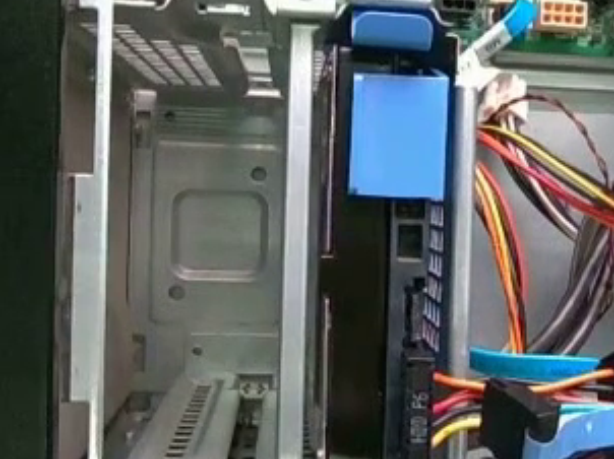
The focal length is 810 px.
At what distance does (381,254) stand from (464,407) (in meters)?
0.040

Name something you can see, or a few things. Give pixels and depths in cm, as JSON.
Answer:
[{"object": "metal drive cage", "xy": [214, 222], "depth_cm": 33.2}, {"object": "disk", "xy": [383, 301], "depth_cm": 18.0}]

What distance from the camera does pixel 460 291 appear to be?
0.185 metres

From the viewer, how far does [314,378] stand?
0.180 meters

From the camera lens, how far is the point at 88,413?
0.167 metres

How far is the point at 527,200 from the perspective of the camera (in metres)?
0.330

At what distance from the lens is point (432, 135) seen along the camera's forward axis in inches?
6.85

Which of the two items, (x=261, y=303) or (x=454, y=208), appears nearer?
(x=454, y=208)

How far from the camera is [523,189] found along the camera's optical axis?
0.995 ft

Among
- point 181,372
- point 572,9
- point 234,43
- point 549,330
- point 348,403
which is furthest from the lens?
point 181,372

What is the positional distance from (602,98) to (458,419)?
0.201m

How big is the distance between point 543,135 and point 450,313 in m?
0.172

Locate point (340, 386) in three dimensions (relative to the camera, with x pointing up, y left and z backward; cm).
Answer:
(-3.5, -0.8, -18.0)

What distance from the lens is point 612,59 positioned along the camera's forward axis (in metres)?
0.326

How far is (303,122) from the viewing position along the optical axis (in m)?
0.176

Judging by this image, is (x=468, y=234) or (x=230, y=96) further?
(x=230, y=96)

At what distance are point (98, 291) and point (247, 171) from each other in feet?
0.558

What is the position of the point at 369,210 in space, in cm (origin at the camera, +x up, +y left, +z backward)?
(0.4, -1.4, -17.8)
